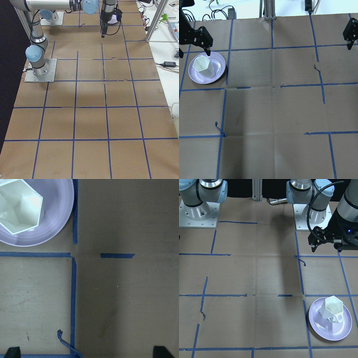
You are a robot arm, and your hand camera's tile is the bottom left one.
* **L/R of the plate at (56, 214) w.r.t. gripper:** left
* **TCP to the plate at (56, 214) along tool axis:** 29.3 centimeters
